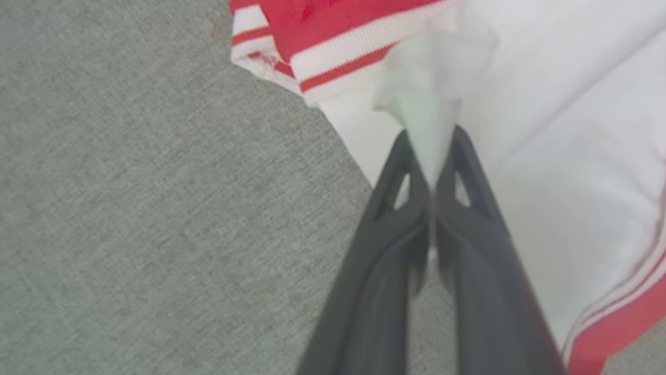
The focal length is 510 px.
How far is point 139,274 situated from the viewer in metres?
0.212

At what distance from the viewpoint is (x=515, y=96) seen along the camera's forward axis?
159 mm

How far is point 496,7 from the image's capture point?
16.0cm

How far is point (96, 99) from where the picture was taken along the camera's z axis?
21.3 cm

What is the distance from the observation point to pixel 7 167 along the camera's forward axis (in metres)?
0.223

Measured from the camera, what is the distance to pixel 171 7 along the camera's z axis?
20.5cm

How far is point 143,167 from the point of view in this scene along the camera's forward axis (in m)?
0.209

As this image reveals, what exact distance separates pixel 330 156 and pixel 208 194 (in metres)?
0.047

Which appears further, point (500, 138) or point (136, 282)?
point (136, 282)

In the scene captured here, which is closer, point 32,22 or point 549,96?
point 549,96

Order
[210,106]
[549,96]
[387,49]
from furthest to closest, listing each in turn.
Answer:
[210,106]
[387,49]
[549,96]

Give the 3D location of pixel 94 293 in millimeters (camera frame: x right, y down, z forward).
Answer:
(-85, 37, 216)

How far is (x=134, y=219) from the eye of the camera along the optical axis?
0.692 ft

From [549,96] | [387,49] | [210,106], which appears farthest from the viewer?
[210,106]

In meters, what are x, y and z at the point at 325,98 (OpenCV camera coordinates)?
(-0.003, -0.032, 0.188)

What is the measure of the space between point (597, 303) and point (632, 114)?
66 mm

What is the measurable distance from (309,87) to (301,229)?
0.170 ft

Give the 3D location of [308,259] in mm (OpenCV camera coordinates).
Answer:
(-8, 25, 198)

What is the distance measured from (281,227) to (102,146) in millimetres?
74

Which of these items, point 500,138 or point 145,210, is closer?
point 500,138

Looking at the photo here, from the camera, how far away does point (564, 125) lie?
0.162 metres

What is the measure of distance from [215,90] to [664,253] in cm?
17.3

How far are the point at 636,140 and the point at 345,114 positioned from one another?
0.103 metres
